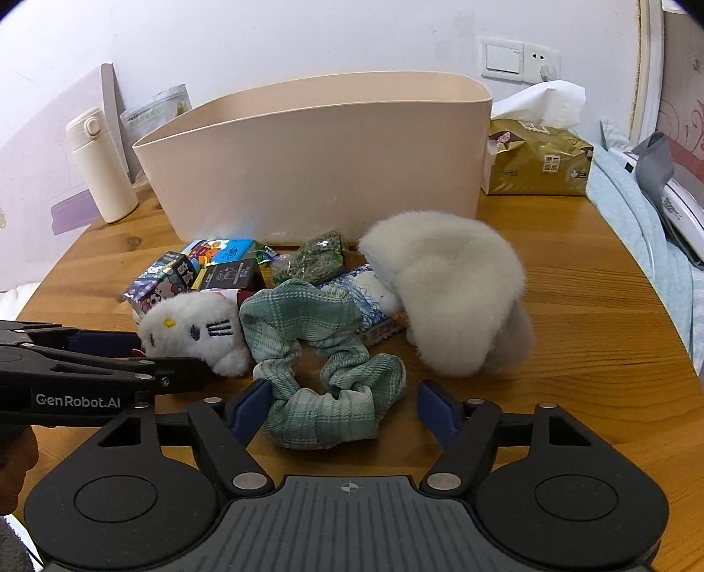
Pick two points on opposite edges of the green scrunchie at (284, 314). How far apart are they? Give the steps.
Actual size ≈ 7.0 cm
Edge pixels: (309, 284), (343, 441)
Apparent size = √((343 − 309)² + (441 − 284)²) = 161 px
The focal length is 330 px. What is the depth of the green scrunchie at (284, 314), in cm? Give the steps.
Distance from the camera = focal length × actual size / apparent size = 330 × 7.0 / 161 = 14.3 cm
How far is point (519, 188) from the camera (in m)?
0.292
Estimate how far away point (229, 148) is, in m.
0.190
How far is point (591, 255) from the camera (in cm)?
22.8
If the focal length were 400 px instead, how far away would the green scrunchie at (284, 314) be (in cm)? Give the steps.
Distance from the camera = focal length × actual size / apparent size = 400 × 7.0 / 161 = 17.4 cm
